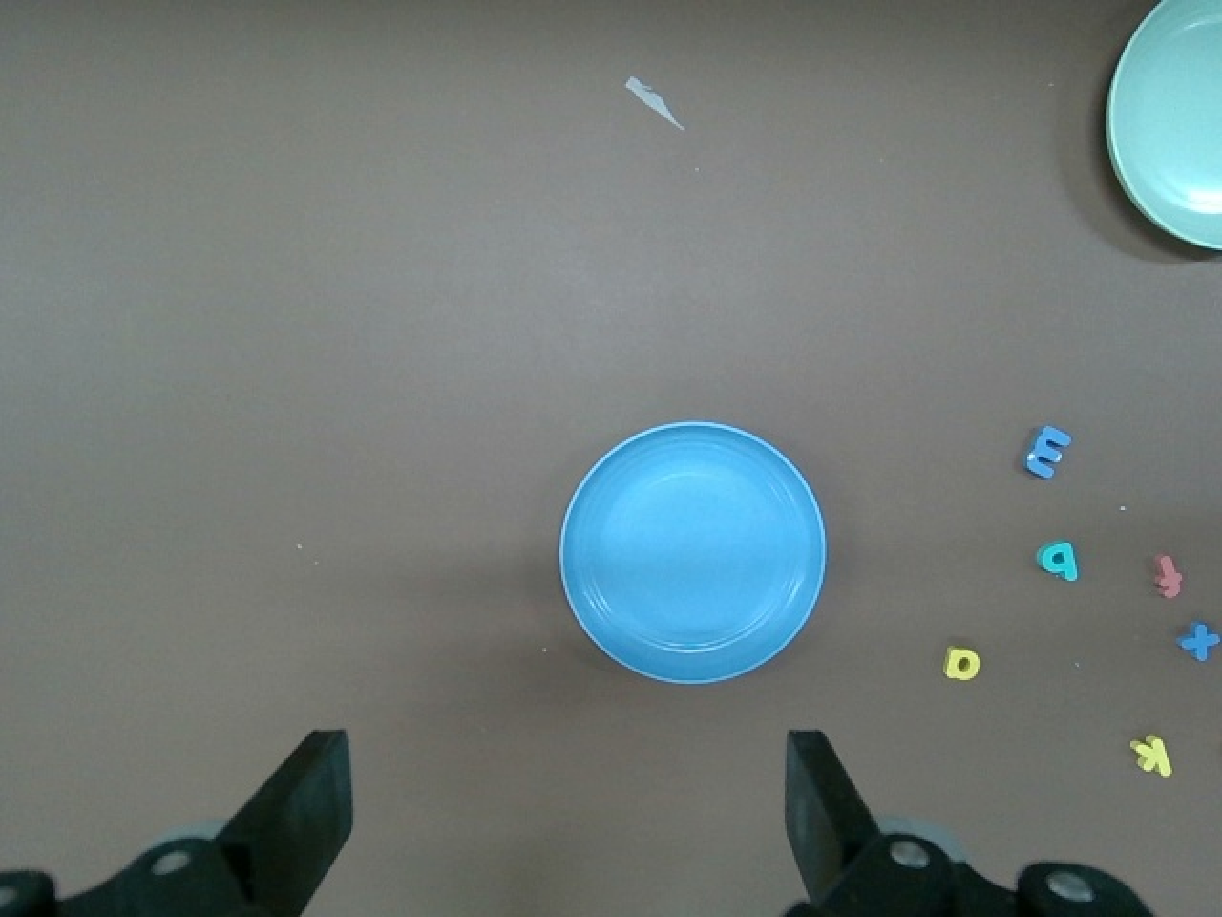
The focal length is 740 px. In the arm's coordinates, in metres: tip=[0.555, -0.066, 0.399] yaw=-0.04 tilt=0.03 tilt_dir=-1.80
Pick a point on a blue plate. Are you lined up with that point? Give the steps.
Blue plate: pixel (694, 545)
Where the gripper would land: (606, 488)
Gap right in the picture ≈ 0.066 m
Gap up in the picture ≈ -0.045 m
Picture right, in the arm's axes = (cos(yaw), sin(yaw)) = (cos(-0.04), sin(-0.04)) = (0.999, -0.040)
Picture up, in the arm's axes = (-sin(yaw), cos(yaw)) = (0.040, 0.999)
Move = gap right × picture right + gap up × picture up = 0.066 × (0.999, -0.040) + (-0.045) × (0.040, 0.999) = (0.064, -0.048) m
Goal = tip + move = (0.555, -0.066) + (0.064, -0.048) = (0.619, -0.114) m
Length of the move = √(0.064² + (-0.048)²) = 0.080 m
Lined up (within 0.02 m)? 0.080 ≥ 0.02, so no
